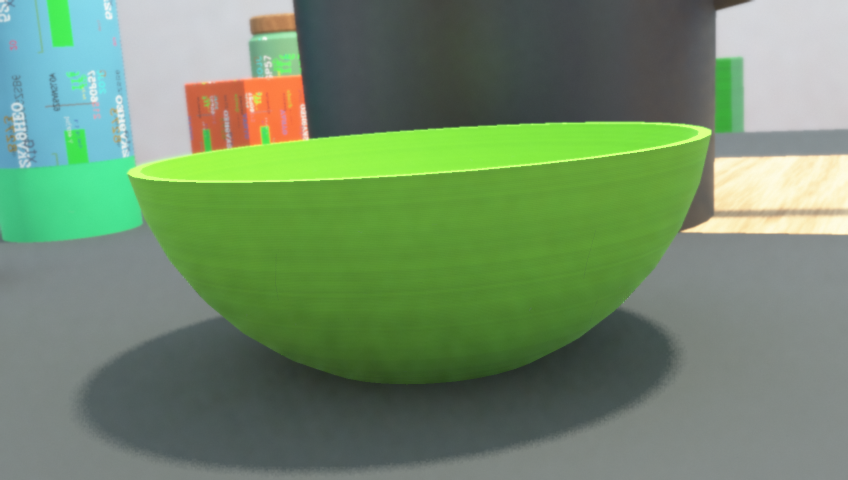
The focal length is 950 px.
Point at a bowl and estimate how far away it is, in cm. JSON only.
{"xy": [425, 239], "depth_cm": 18.5}
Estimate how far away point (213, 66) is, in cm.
319.5
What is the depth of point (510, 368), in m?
0.23
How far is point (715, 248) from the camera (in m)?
0.37
